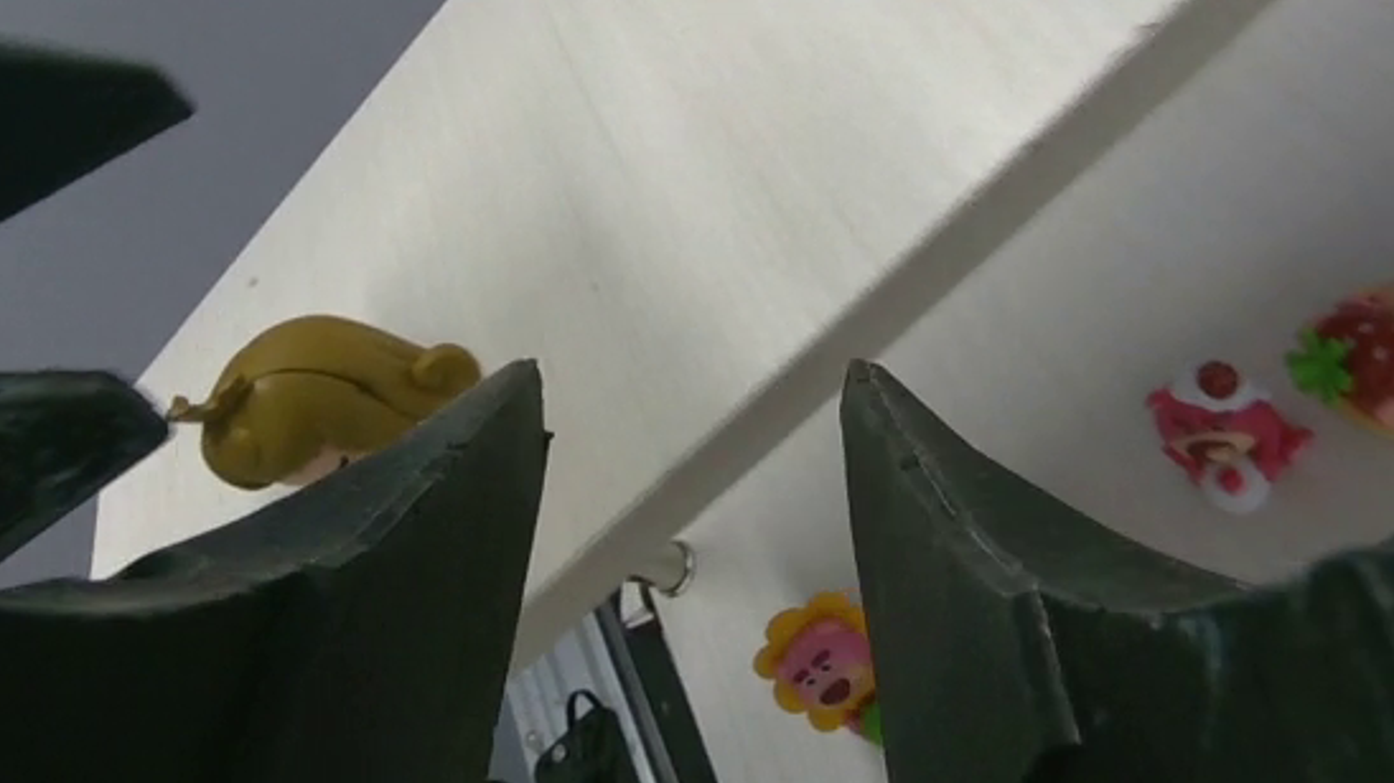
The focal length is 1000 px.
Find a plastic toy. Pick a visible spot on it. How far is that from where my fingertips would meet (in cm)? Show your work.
Where the fingertips would meet: at (690, 385), depth ≈ 14.9 cm
Plastic toy: at (1224, 433), depth ≈ 34.1 cm
Ahead = object depth − fingertip depth = 34.1 − 14.9 = 19.2 cm
Right of the fingertips ≈ 17.6 cm
Down from the fingertips ≈ 4.1 cm
Straight-line distance = √(ahead² + right² + down²) = √(19.2² + 17.6² + 4.1²) = 26.4 cm
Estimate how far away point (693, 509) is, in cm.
18.1
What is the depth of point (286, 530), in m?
0.08
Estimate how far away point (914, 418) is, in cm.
11.6
